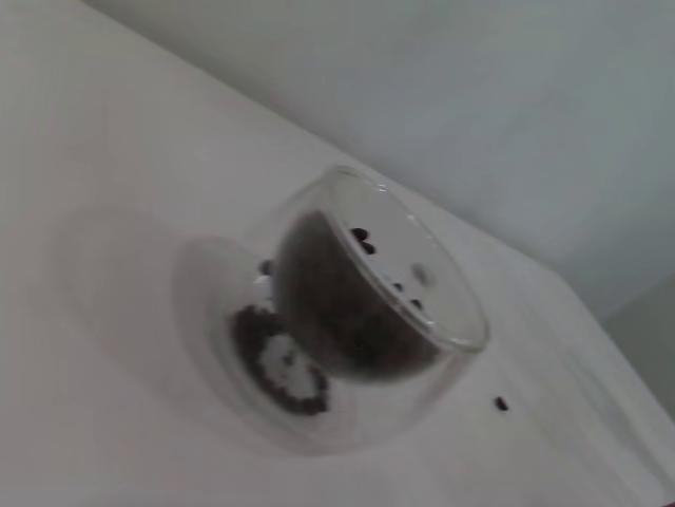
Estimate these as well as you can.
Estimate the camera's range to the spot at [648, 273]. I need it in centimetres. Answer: roughly 104.6 centimetres
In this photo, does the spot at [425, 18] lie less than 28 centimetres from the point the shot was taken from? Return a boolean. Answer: false
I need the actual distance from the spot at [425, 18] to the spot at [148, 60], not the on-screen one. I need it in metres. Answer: roughly 0.226 metres
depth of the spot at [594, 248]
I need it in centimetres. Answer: roughly 90.5 centimetres
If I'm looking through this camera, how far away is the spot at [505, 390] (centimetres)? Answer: roughly 45.3 centimetres
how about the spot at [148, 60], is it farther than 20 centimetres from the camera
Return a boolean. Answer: true
